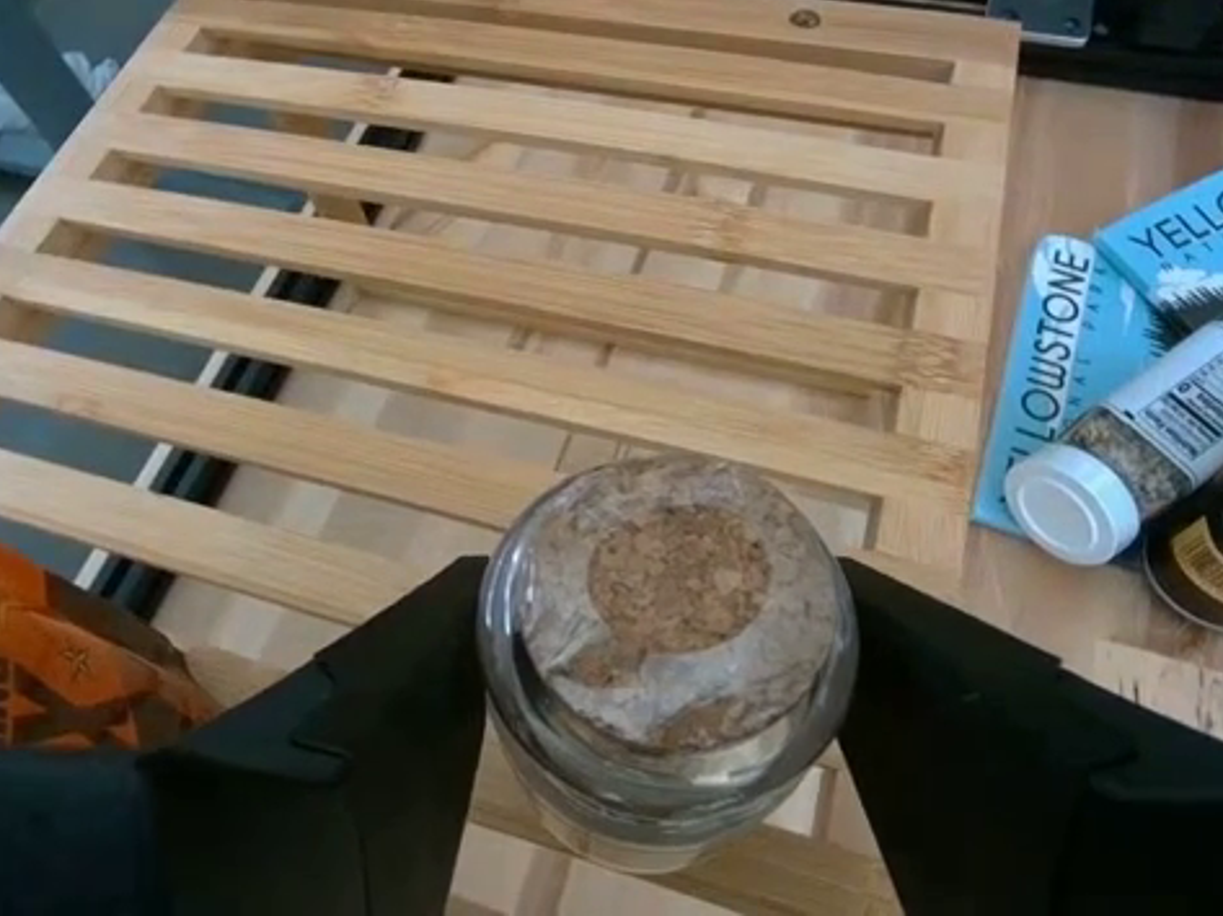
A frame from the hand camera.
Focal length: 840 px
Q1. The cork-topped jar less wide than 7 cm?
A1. yes

